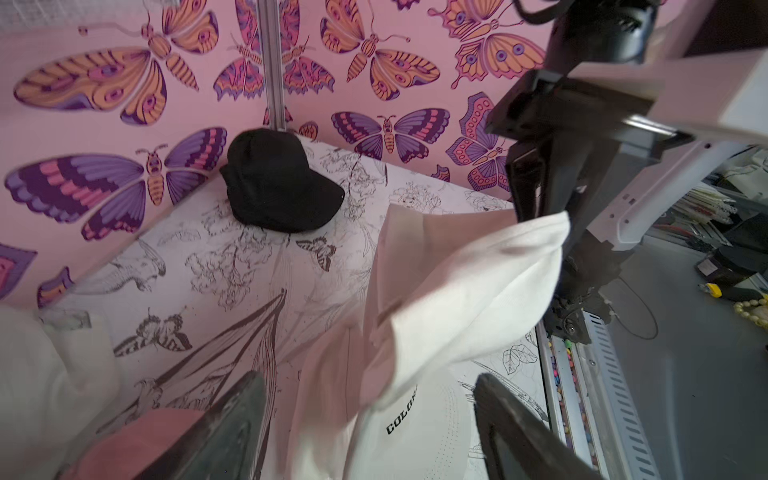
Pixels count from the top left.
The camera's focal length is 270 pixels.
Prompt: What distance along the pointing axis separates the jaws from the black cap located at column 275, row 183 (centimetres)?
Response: Roughly 41.1 centimetres.

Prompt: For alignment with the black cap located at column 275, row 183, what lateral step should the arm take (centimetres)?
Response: Approximately 17.3 centimetres to the left.

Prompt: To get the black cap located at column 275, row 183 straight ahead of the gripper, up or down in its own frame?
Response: Shift down.

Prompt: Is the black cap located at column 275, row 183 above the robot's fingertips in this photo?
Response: Yes.

